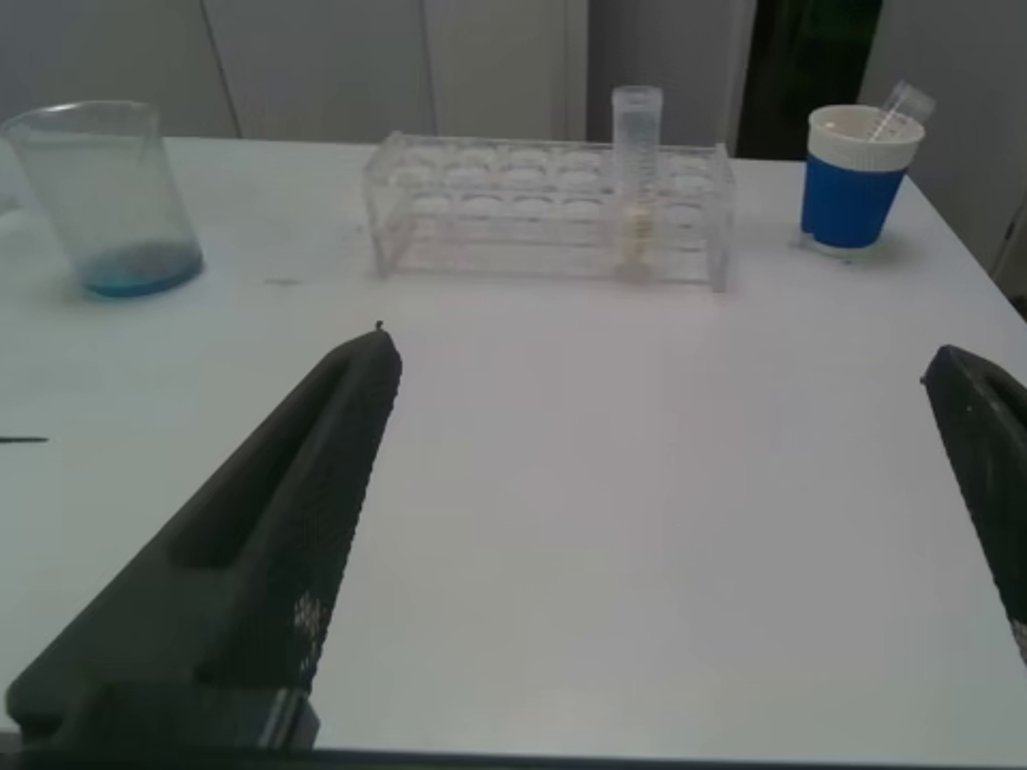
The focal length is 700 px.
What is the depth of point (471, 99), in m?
1.253
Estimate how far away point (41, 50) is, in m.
1.213
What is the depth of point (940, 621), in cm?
28.4
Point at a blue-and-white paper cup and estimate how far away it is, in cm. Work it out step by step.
Position in the image: (854, 167)
Opposite edges: (856, 247), (867, 108)
Size in pixels = √((867 - 856)² + (247 - 108)²) = 139 px
Actual size ≈ 10.1 cm
Distance from the camera = focal length · actual size / size in pixels = 700 · 10.1 / 139 = 50.9 cm
